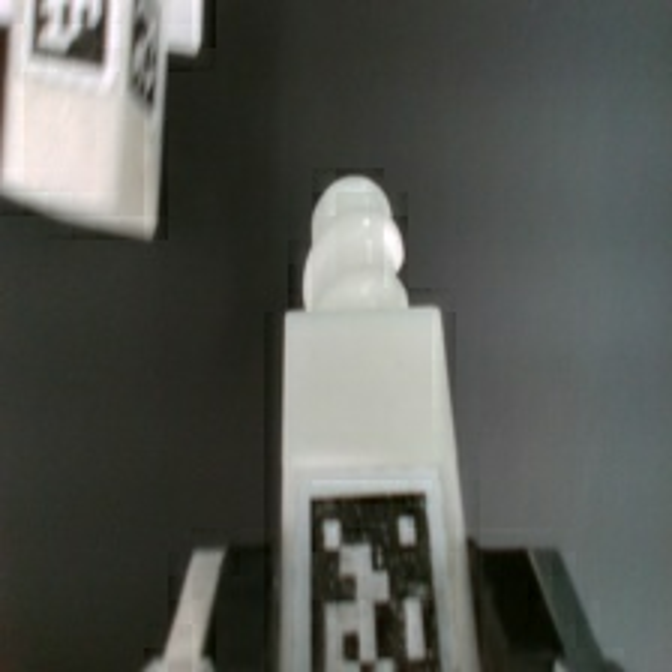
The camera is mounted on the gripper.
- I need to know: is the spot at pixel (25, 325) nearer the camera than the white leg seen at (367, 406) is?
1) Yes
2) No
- 2) No
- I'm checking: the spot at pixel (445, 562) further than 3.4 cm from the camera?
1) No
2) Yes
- 2) Yes
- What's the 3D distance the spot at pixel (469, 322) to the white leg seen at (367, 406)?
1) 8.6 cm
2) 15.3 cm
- 1) 8.6 cm
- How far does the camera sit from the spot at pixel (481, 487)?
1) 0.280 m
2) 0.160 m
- 2) 0.160 m
